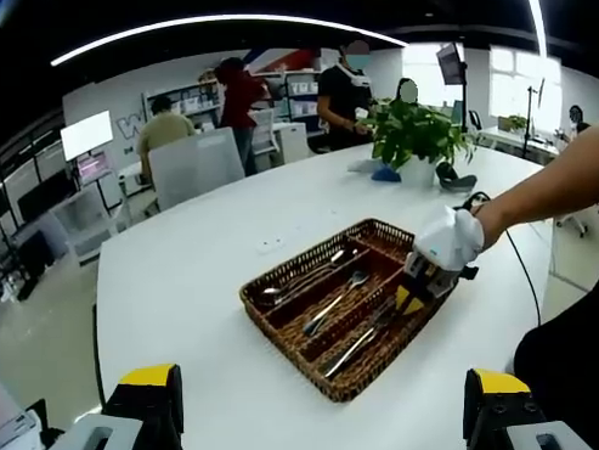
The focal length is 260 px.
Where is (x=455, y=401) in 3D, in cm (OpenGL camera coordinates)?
(19.8, -22.9, -22.9)

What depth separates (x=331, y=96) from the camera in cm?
149.2

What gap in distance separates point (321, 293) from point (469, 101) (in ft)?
19.014

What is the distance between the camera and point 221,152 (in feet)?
3.860

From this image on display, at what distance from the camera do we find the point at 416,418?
0.225m

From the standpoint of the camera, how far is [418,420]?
0.731ft

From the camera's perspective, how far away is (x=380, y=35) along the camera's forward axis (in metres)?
3.994

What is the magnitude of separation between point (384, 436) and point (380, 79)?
6.711 m

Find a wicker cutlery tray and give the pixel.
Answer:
(288, 296)

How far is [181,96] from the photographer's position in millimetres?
4040

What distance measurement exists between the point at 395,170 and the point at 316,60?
5.516 m

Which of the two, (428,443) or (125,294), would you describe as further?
(125,294)

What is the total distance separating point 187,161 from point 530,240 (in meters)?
1.359

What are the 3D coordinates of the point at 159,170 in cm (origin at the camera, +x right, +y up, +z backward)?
(-65.4, 26.0, -105.3)

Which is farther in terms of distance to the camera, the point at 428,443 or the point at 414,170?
the point at 414,170

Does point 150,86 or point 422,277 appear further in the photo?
point 150,86

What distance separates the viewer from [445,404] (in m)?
0.231

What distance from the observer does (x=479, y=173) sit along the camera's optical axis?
0.983 metres

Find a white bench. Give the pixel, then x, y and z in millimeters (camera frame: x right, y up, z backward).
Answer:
(204, 235), at (-282, -27, -726)

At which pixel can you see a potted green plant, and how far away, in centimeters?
[417, 131], 71.3 centimeters
